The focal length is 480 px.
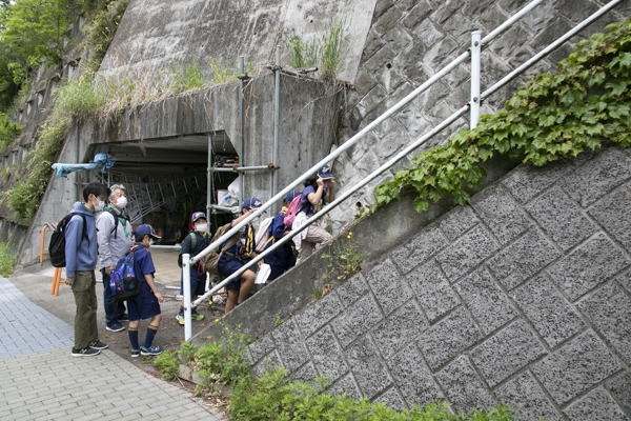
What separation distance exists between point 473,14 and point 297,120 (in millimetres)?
2665

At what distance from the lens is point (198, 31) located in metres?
10.1

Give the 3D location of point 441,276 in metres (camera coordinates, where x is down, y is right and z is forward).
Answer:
(0.47, 0.90, 3.42)

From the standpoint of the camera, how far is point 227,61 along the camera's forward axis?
9.08 m

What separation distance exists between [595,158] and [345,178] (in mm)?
3988

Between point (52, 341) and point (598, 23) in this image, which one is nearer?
point (598, 23)

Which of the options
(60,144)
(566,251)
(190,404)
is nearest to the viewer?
(566,251)

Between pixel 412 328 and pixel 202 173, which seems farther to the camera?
pixel 202 173

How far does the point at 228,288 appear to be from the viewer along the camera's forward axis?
5684 millimetres

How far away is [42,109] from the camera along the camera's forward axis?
14406mm

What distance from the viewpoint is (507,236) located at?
3254 millimetres

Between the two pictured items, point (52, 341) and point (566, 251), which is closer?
point (566, 251)

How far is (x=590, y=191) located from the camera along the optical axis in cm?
306

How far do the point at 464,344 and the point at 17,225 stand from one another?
1297cm

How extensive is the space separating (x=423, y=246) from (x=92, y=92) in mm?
9124

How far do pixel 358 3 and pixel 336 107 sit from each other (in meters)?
1.83

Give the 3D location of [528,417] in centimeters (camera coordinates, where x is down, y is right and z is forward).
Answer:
(128, 132, 297)

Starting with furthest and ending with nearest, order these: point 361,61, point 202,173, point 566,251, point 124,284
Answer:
point 202,173
point 361,61
point 124,284
point 566,251

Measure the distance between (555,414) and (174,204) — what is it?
1190 cm

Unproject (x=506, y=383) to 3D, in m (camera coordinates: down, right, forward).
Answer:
(1.10, 1.22, 3.06)

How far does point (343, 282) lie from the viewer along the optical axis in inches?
152

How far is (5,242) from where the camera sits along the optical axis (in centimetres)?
1348

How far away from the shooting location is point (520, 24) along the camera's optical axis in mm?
5684
